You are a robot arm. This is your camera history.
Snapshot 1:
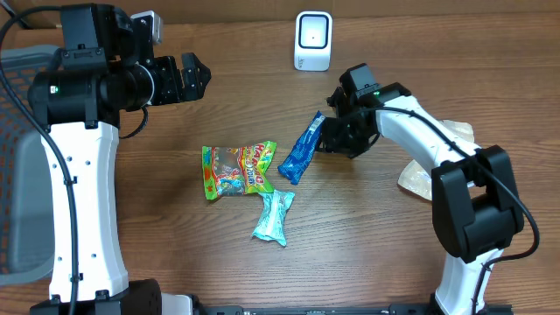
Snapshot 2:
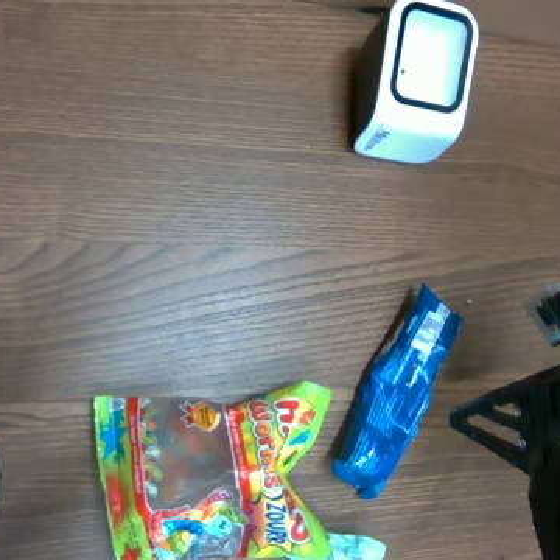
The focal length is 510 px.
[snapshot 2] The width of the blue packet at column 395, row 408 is 6.0 cm.
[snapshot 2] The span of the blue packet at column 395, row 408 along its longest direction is 17.6 cm.
